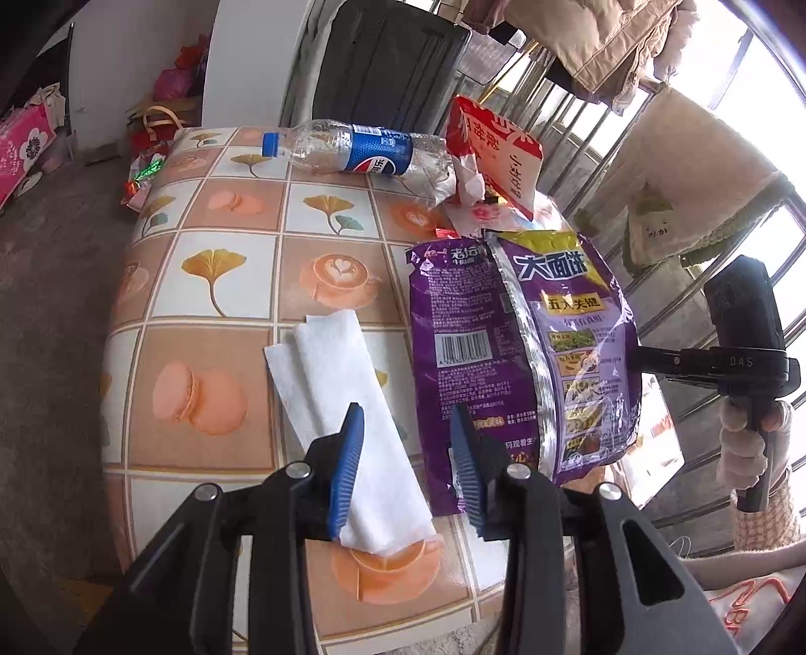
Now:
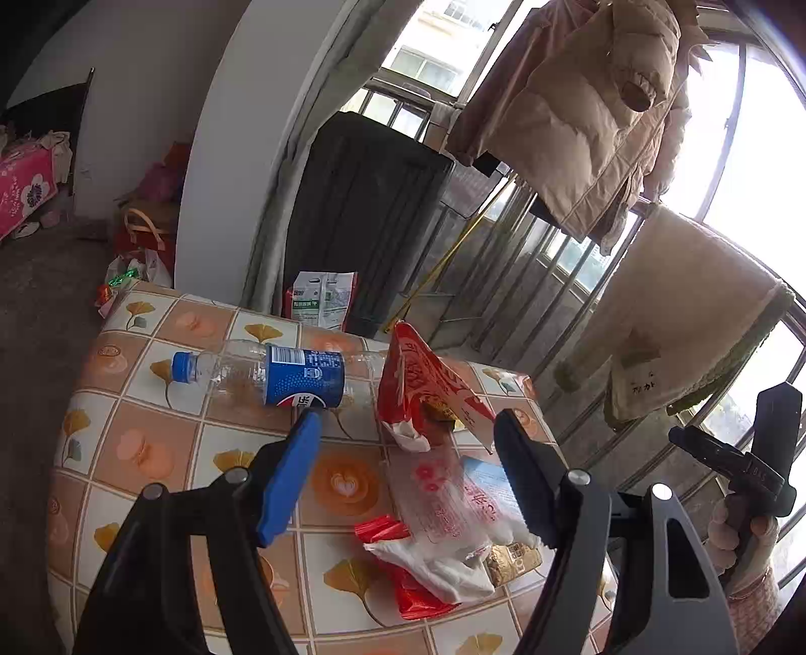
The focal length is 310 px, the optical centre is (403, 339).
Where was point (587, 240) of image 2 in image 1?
[601, 106]
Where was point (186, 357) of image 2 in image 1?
[274, 136]
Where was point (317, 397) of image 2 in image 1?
[390, 160]
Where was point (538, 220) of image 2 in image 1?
[554, 88]
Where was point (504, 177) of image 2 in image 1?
[518, 51]
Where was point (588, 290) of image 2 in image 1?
[602, 154]
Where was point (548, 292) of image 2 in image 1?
[566, 153]
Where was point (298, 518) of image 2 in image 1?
[384, 235]
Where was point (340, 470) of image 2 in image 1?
[411, 210]
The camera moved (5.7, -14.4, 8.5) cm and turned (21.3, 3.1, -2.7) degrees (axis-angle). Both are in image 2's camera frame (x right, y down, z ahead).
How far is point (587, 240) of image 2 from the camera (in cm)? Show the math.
Match in image 1: (601, 106)
Lens distortion: too large to triangulate
Estimated depth ≈ 103.2 cm
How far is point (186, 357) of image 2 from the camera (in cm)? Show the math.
Match in image 1: (274, 136)
Lens distortion: too large to triangulate
Estimated depth ≈ 24.4 cm
